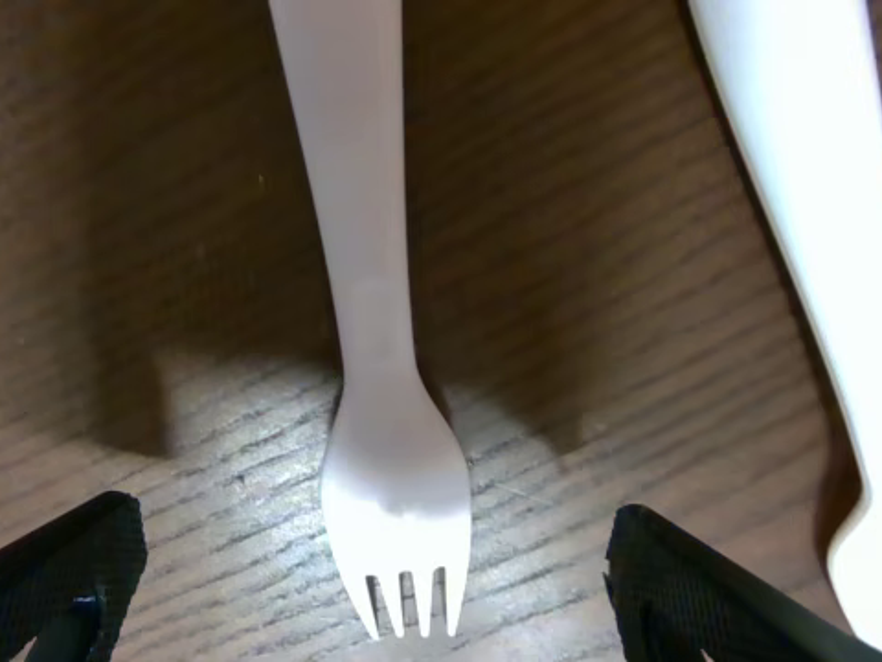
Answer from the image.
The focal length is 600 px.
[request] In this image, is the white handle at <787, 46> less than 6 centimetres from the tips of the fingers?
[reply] no
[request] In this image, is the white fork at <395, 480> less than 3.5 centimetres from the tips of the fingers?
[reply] yes
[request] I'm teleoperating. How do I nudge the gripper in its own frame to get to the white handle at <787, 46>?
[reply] right by 6.3 centimetres, up by 7.3 centimetres and forward by 2.7 centimetres
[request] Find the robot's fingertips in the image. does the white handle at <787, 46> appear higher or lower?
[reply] higher
